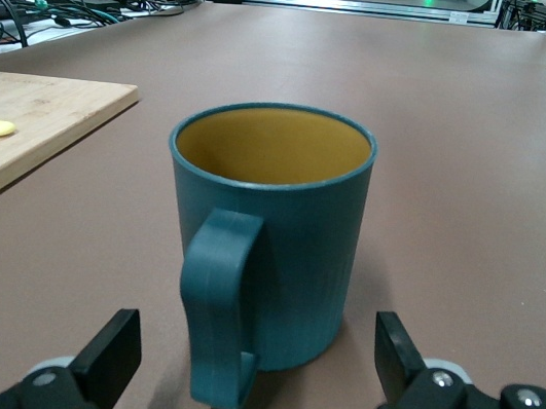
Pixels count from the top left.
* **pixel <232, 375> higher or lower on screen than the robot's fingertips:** lower
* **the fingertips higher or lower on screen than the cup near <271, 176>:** lower
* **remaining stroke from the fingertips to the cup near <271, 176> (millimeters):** 39
